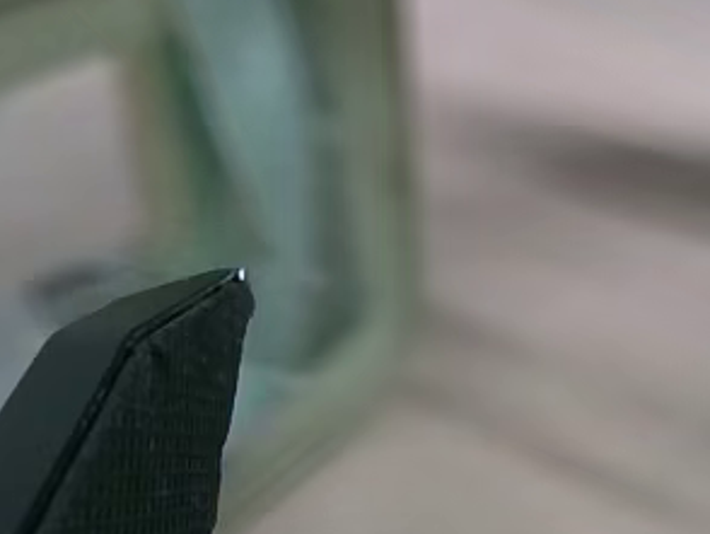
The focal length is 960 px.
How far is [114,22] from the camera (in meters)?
0.180

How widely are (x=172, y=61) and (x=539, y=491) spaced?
0.144 m

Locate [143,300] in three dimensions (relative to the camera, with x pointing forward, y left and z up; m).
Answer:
(0.093, 0.019, -0.003)

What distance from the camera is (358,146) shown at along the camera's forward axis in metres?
0.250

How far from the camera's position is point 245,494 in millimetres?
258

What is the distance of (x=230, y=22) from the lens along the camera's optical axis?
0.662ft

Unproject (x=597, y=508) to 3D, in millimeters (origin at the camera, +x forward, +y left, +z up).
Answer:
(247, -64, -64)

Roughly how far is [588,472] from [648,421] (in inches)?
1.07

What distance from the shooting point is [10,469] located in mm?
67

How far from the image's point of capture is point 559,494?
0.825 feet

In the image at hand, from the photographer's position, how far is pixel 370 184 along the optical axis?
0.851ft

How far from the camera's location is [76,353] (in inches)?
3.15

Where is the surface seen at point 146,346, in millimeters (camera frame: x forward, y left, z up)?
(80, 16, -6)

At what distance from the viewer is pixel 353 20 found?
0.756 ft

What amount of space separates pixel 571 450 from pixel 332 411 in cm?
6.9
